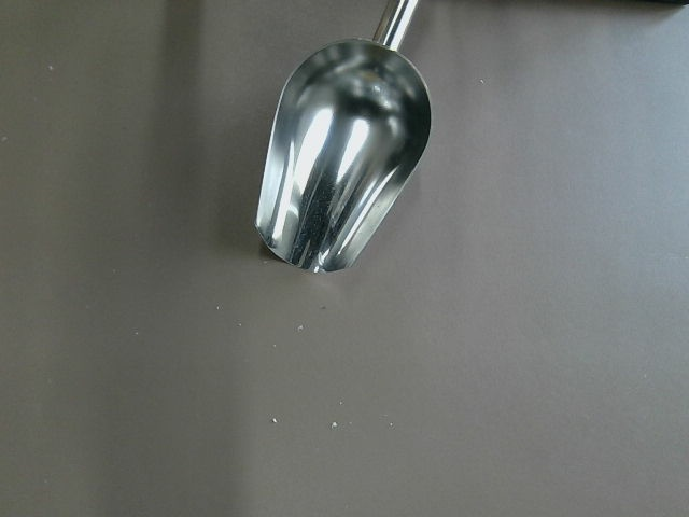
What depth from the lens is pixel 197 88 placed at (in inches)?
13.51

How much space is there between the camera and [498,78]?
0.363 m

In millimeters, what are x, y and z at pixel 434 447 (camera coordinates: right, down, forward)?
(59, 128, 333)

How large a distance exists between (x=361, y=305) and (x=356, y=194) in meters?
0.075

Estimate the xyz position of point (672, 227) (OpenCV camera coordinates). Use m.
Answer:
(0.239, -0.021, 0.363)

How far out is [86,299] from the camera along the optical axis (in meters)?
0.324

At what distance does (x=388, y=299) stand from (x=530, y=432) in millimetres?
133

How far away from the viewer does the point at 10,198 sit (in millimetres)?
326

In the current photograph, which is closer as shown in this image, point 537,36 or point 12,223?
point 12,223

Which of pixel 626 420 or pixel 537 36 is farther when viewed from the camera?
pixel 537 36

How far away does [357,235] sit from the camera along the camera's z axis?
0.332 m

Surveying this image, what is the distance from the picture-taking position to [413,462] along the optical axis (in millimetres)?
331

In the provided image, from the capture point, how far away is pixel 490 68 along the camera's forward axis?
1.191ft

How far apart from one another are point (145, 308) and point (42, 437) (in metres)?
0.102

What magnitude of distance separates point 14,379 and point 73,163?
144 millimetres

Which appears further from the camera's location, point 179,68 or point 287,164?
point 179,68

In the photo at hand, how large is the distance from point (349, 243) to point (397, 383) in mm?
100

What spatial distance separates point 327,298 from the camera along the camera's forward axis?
1.107 ft

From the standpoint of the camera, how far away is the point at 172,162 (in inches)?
13.27

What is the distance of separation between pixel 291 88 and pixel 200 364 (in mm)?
187

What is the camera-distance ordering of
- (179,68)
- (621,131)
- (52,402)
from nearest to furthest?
(52,402)
(179,68)
(621,131)

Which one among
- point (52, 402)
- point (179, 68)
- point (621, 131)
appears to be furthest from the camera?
point (621, 131)

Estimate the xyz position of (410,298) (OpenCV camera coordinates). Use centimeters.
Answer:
(4.5, 2.9, 34.2)
